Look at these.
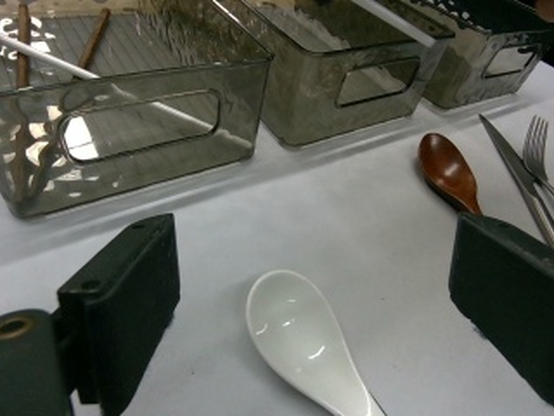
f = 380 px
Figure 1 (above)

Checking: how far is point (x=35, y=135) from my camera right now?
About 173 mm.
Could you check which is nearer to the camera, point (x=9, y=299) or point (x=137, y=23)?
Point (x=9, y=299).
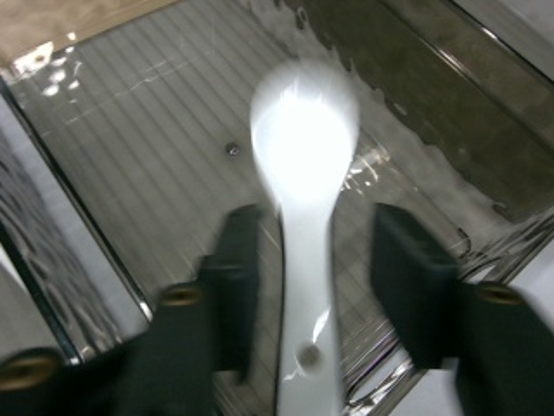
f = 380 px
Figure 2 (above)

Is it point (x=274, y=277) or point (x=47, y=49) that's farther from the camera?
Point (x=47, y=49).
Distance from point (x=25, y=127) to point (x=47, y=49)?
About 57 mm.
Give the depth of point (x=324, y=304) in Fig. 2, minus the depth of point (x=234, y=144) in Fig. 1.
-62 mm.
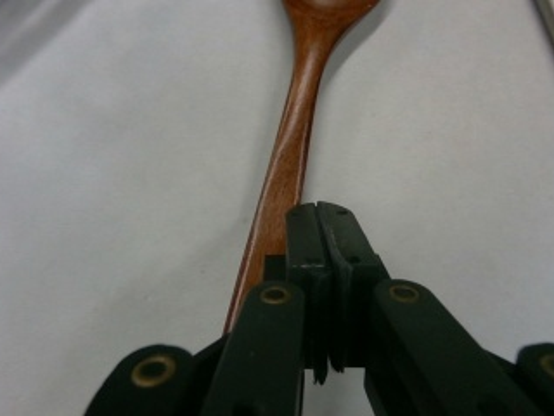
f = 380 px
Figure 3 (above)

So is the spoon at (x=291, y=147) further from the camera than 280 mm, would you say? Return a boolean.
False
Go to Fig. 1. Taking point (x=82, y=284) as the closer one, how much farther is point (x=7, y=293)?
About 110 mm.
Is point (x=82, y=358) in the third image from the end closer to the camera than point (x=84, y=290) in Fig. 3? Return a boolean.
True
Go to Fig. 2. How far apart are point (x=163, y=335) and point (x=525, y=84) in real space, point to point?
About 177 mm.
